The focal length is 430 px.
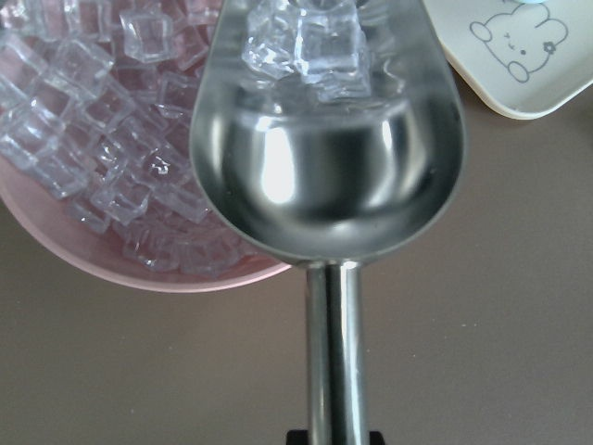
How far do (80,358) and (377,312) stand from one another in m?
0.18

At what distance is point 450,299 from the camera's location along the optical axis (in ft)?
0.89

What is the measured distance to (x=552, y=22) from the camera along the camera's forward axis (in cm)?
31.4

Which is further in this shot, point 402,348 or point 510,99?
point 510,99

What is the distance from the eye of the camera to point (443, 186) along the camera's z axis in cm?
15.8

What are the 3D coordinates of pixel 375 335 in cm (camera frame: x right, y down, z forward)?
(4.8, 7.0, 26.5)

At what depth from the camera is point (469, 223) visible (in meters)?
0.28

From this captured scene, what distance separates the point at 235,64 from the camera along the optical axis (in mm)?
168

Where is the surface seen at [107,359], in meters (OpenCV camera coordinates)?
(-0.115, 0.084, 0.259)

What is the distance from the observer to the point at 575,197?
28.8cm

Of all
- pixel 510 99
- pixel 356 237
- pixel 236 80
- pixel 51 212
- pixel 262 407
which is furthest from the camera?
pixel 510 99

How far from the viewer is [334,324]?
110mm

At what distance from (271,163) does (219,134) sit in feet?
0.07

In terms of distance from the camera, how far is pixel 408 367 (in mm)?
260

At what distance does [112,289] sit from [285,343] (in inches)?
4.48

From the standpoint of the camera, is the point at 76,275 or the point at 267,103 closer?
the point at 267,103

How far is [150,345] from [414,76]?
21.1cm

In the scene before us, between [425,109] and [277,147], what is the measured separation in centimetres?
6.0

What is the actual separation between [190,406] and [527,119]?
289 mm

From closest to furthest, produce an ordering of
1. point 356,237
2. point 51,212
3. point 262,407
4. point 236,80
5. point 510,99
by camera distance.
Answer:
1. point 356,237
2. point 236,80
3. point 51,212
4. point 262,407
5. point 510,99

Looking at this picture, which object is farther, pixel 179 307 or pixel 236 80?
pixel 179 307

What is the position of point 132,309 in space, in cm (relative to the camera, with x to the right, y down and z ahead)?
(-10.3, 5.5, 26.6)

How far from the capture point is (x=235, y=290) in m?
0.27
